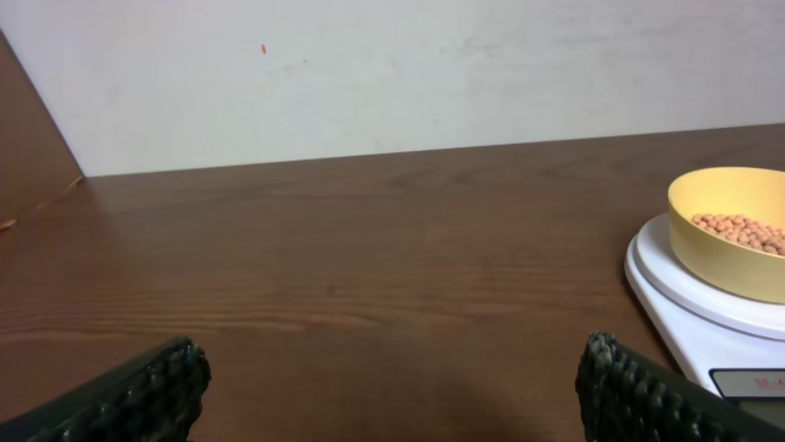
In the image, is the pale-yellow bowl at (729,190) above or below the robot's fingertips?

Above.

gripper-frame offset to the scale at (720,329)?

213 mm to the right, 105 mm down and 130 mm forward.

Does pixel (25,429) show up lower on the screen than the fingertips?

Yes.

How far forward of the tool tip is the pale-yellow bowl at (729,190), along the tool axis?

Roughly 223 mm.

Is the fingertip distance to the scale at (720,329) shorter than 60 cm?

Yes.

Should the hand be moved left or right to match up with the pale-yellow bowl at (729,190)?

Right.

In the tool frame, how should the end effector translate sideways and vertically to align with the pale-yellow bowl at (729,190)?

267 mm to the right and 44 mm down.

